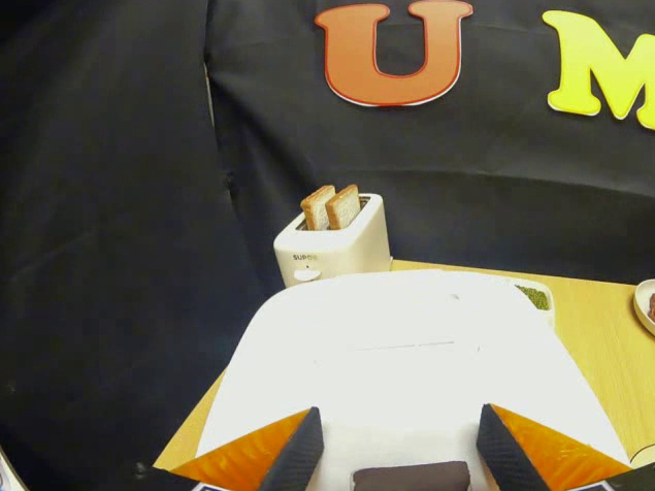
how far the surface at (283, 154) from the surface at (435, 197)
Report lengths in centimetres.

35 centimetres

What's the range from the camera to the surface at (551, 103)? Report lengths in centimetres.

45 centimetres

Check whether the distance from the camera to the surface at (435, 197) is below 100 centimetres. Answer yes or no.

Yes

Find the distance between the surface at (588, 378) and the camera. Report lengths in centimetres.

28 centimetres

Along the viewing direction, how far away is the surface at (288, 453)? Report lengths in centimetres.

10 centimetres

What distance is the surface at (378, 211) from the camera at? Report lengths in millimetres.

510 millimetres

